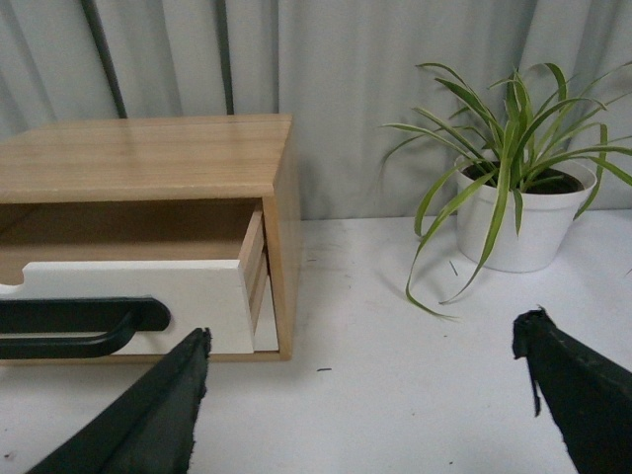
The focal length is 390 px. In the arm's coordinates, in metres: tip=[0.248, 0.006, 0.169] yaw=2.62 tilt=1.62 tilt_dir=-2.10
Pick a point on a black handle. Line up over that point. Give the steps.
Black handle: pixel (143, 313)
Spot straight below the gripper: below the picture
Offset right in the picture ≈ -0.124 m
Offset up in the picture ≈ 0.128 m
Picture right, in the arm's axes = (cos(yaw), sin(yaw)) = (cos(2.62), sin(2.62)) = (-0.867, 0.498)
Picture up, in the arm's axes = (-sin(yaw), cos(yaw)) = (-0.498, -0.867)
Move = offset right × picture right + offset up × picture up = -0.124 × (-0.867, 0.498) + 0.128 × (-0.498, -0.867) = (0.044, -0.173) m
New position = tip + move = (0.248, 0.006) + (0.044, -0.173) = (0.292, -0.167) m
Distance to move = √(0.044² + (-0.173)²) = 0.179 m
Lined up before the move (within 0.02 m)? 0.179 ≥ 0.02, so no
